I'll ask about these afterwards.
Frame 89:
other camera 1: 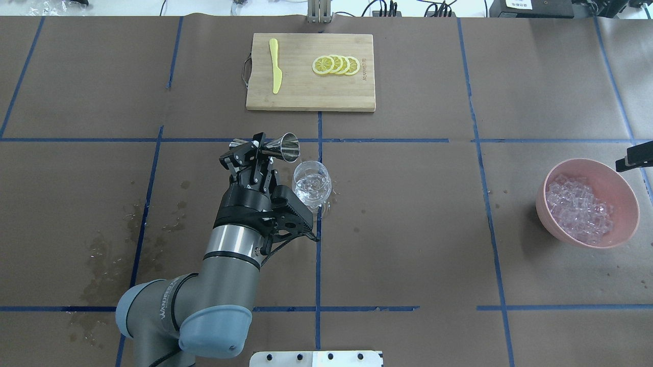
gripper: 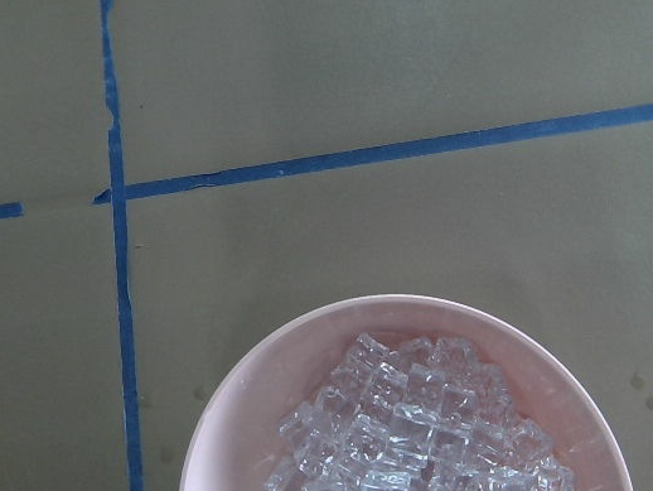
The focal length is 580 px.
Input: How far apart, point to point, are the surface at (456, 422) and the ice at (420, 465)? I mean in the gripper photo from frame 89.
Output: 2.9 centimeters
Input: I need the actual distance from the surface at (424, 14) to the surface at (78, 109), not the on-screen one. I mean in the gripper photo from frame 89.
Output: 24.6 centimeters
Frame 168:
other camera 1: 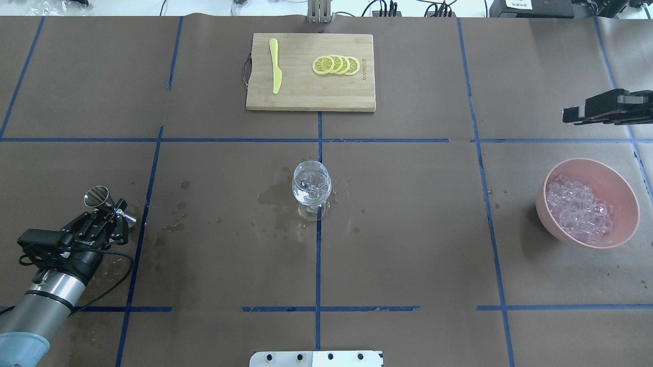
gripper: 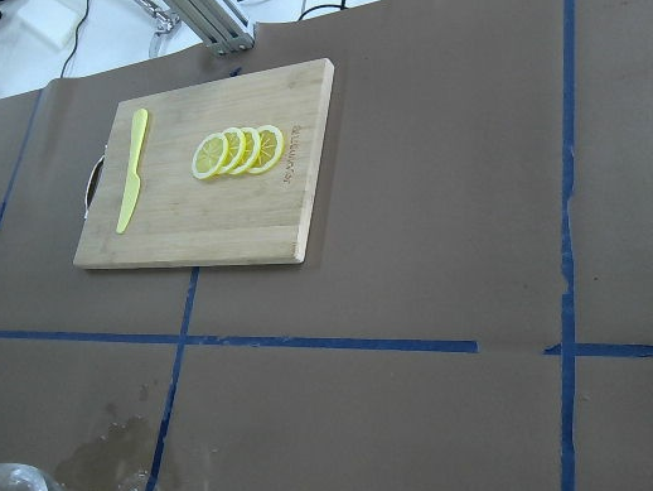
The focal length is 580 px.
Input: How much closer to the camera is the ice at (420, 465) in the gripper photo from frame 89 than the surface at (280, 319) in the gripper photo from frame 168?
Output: 28.7 centimeters
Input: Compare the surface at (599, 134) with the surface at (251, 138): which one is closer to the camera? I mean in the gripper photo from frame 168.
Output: the surface at (599, 134)
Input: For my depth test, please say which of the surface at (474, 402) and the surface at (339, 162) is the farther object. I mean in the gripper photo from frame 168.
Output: the surface at (339, 162)
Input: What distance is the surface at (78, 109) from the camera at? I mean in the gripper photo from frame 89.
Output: 41.8 centimeters
